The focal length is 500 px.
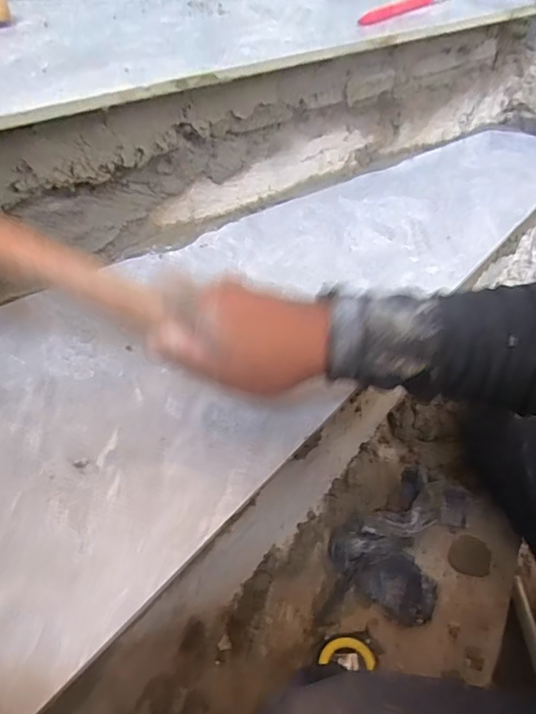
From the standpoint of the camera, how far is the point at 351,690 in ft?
1.127

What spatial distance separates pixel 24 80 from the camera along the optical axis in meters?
0.402

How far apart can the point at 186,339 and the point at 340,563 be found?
1.194 ft

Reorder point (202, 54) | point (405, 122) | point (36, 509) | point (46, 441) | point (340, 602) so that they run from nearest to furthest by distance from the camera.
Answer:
point (36, 509) → point (46, 441) → point (202, 54) → point (340, 602) → point (405, 122)

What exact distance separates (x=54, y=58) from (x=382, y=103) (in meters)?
0.334

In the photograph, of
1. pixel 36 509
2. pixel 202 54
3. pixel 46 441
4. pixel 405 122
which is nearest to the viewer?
pixel 36 509

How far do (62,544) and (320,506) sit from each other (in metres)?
0.360

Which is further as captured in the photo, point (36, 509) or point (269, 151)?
point (269, 151)

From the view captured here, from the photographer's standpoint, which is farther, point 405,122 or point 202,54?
point 405,122

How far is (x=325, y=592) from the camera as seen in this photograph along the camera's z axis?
0.549m

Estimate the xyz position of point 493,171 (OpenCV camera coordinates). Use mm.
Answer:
(283, -227, 648)

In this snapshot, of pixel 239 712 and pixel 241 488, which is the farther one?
pixel 239 712

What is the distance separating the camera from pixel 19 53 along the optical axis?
43.2cm

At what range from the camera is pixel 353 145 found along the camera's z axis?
60.5cm

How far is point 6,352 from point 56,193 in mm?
140

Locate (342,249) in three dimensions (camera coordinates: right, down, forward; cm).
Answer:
(7.9, -11.0, 54.1)

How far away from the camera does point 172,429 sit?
38.8cm

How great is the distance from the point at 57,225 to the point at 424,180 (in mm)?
424

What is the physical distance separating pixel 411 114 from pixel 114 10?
1.099 feet

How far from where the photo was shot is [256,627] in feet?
1.705

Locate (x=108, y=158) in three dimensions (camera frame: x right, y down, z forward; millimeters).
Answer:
(-130, -158, 434)

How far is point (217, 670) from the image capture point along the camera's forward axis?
0.494m

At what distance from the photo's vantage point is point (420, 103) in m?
0.620
